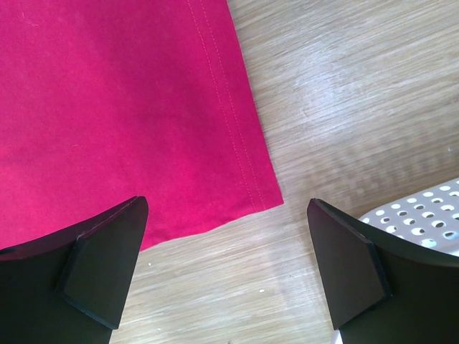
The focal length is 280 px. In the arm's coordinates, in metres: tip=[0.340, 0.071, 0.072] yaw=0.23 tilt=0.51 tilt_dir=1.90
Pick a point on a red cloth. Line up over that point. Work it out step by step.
Red cloth: pixel (126, 102)
Spot straight below the gripper: (230, 167)
Offset right in the image ≈ -0.070 m
Offset up in the image ≈ 0.046 m
Image right, in the arm's axes = (cos(yaw), sin(yaw)) = (cos(0.23), sin(0.23)) = (0.974, 0.228)
Image up, in the arm's axes = (-sin(yaw), cos(yaw)) = (-0.228, 0.974)
Move = offset right × image right + offset up × image up = -0.070 × (0.974, 0.228) + 0.046 × (-0.228, 0.974) = (-0.079, 0.029) m
New position = tip + move = (0.340, 0.071) + (-0.079, 0.029) = (0.261, 0.100) m
Distance to move = √((-0.079)² + 0.029²) = 0.084 m
Lined up already (within 0.02 m)? 0.084 ≥ 0.02, so no
